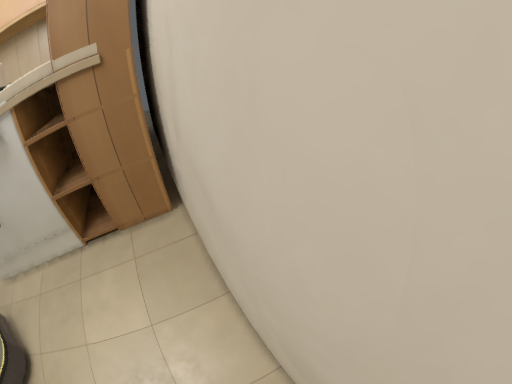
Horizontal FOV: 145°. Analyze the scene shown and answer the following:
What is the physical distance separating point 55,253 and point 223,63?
1.317 m

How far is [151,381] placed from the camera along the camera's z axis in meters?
0.395

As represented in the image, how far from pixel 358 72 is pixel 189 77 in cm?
24.3

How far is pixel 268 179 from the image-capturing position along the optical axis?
0.147 meters

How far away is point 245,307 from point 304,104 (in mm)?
587

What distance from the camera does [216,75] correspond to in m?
0.160

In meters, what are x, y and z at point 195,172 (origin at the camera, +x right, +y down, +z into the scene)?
(-0.126, -0.040, 0.406)

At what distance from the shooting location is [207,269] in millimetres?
774

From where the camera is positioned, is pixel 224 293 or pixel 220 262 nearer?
pixel 220 262

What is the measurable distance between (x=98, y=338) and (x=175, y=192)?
2.982 ft

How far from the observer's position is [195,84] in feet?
0.721

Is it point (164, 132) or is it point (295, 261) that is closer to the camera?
point (295, 261)

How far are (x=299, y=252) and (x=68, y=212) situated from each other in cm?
114.1

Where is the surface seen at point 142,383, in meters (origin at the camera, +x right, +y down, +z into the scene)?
(-0.382, 0.645, 0.381)

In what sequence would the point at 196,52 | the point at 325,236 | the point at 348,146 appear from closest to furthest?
the point at 348,146 < the point at 325,236 < the point at 196,52

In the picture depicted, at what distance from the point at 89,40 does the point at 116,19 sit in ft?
0.406

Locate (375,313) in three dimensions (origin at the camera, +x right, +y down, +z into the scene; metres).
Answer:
(0.069, 0.070, 0.087)

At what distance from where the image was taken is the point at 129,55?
20.80 inches

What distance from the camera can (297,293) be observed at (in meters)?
0.172

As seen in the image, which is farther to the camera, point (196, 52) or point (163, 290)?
point (163, 290)

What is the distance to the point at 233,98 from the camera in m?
0.148

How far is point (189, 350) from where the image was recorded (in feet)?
1.675

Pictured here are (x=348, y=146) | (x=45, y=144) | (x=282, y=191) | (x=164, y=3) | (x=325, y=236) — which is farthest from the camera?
(x=45, y=144)
